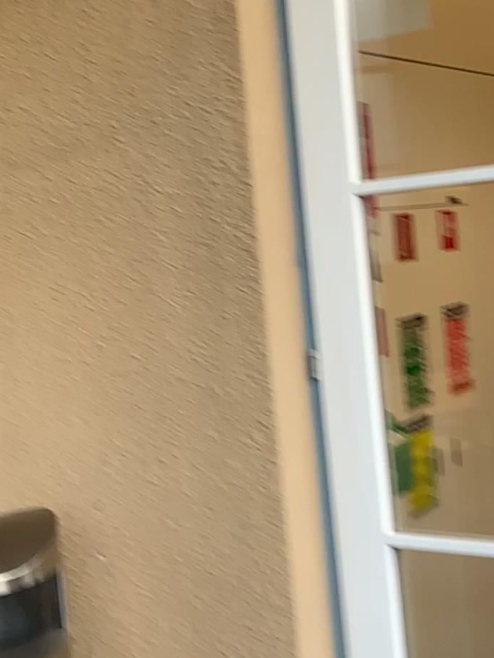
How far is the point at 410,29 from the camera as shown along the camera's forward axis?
12.2 ft

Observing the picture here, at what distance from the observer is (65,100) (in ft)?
9.04

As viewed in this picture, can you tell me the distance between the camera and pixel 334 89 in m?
2.54

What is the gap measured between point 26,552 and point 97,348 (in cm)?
56

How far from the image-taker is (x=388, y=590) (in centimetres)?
276

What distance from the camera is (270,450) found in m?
2.58

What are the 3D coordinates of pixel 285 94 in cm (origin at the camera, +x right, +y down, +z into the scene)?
(9, -53, 257)

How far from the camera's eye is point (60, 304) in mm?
2839

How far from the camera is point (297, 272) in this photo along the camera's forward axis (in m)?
2.58

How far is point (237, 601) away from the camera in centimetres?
267

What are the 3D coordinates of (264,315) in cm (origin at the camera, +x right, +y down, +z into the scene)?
(4, -3, 256)

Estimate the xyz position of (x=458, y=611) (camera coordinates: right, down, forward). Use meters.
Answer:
(0.66, 0.89, 3.77)

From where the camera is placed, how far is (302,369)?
8.56 ft
